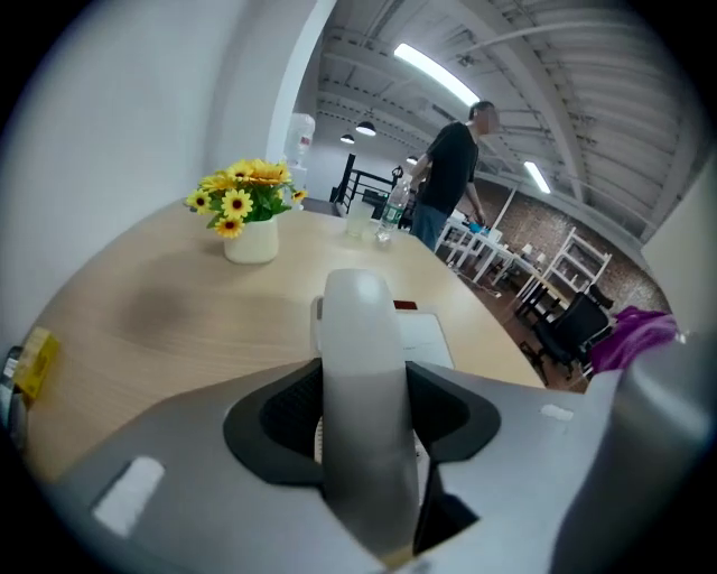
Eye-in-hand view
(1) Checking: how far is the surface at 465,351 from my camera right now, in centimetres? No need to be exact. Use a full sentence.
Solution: In camera coordinates, the surface at 465,351 has a depth of 27 cm.
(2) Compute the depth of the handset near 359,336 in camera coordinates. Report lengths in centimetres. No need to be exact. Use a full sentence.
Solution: Relative to the camera, the handset near 359,336 sits at a depth of 9 cm.
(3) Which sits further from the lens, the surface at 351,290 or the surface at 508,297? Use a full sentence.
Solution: Of the surface at 508,297 and the surface at 351,290, the more remote from the camera is the surface at 508,297.
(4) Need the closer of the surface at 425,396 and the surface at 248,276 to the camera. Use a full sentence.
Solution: Looking at the surface at 425,396 and the surface at 248,276, the camera sits closer to the surface at 425,396.
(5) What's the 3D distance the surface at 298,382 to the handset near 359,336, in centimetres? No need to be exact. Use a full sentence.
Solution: The distance separating the surface at 298,382 and the handset near 359,336 is roughly 4 cm.
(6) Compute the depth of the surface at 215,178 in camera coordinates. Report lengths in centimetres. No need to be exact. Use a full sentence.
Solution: The estimated depth of the surface at 215,178 from the camera is 18 cm.
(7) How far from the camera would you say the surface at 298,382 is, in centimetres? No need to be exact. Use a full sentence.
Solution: Looking through the camera, the surface at 298,382 is about 6 cm away.
